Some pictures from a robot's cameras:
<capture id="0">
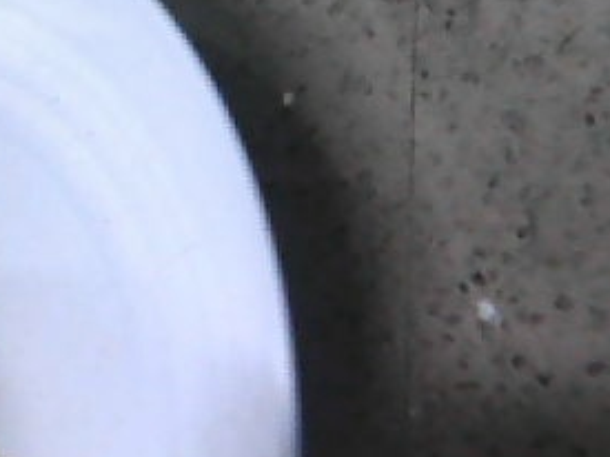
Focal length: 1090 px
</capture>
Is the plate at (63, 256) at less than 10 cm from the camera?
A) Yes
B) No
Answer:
B
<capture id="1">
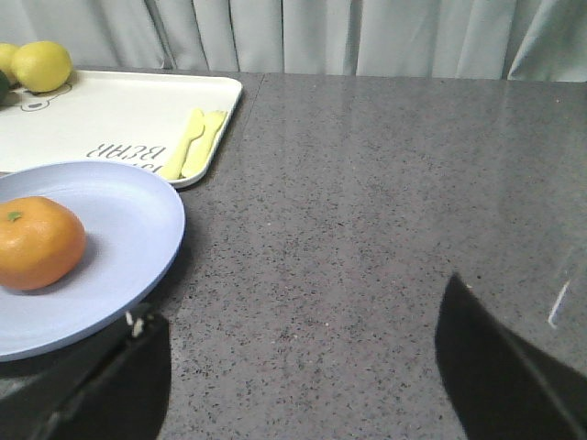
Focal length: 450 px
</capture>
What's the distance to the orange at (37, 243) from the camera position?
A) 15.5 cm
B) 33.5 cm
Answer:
B
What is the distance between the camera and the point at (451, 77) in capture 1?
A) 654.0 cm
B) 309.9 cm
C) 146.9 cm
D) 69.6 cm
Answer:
D
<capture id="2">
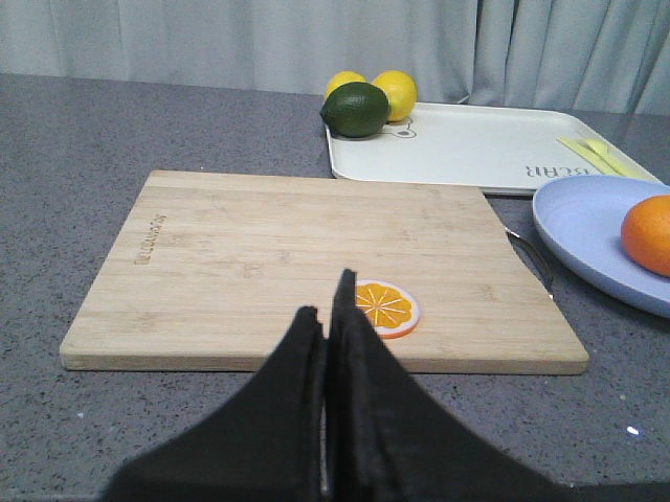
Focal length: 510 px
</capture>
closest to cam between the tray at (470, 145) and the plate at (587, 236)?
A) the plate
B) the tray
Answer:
A
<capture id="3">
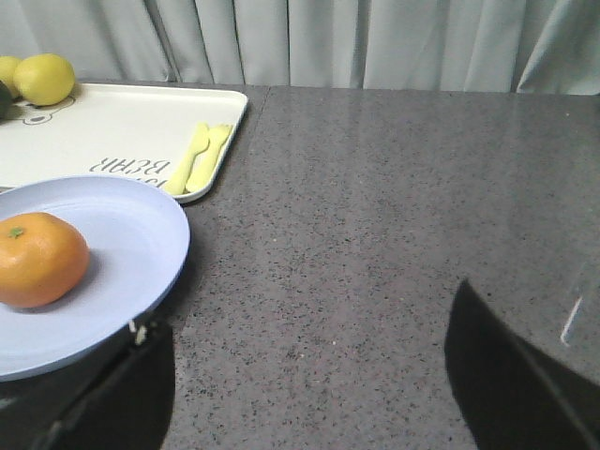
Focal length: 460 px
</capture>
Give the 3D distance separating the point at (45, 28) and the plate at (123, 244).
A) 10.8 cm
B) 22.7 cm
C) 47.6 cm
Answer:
C
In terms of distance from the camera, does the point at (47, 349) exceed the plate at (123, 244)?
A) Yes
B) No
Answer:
B
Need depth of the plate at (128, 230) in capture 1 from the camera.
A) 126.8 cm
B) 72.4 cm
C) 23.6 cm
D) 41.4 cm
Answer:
D
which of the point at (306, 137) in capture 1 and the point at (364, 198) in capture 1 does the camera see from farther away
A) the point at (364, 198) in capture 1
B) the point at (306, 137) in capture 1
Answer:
B
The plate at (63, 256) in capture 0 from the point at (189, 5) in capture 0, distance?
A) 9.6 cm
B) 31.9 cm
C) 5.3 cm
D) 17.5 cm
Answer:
C
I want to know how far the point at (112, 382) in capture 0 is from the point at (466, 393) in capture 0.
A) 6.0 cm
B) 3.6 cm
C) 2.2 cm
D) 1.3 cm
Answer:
A
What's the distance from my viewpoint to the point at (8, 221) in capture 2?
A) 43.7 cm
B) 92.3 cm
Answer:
A
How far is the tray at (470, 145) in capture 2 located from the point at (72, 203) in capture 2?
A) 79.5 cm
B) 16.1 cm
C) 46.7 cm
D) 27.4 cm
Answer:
C
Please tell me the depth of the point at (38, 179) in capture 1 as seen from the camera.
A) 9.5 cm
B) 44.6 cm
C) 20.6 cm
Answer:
B
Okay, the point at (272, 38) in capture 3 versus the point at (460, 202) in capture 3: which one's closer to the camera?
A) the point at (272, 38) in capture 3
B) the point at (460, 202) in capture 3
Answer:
B
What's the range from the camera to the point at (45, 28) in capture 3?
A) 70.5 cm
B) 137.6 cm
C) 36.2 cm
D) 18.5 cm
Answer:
A
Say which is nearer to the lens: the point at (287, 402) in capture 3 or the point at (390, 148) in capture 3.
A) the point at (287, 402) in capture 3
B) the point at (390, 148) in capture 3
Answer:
A
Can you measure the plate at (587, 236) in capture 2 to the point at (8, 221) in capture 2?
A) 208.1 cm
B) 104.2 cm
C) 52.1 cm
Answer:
C
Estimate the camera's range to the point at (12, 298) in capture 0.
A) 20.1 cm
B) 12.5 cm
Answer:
A
